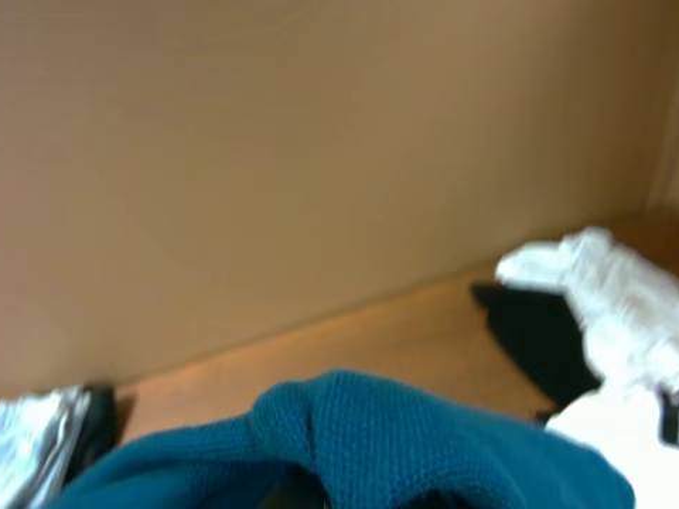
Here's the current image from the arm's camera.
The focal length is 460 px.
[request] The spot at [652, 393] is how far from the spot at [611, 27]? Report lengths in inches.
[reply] Close to 18.2 inches.
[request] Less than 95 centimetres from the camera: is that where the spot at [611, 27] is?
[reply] Yep
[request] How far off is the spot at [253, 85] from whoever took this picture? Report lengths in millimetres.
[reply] That's 544 millimetres.
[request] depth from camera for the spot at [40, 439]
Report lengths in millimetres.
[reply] Close to 750 millimetres.
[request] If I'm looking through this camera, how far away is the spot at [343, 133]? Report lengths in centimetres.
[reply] The camera is 60.5 centimetres from the spot at [343, 133].
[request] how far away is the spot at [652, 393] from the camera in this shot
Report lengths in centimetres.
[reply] The depth is 53.8 centimetres.
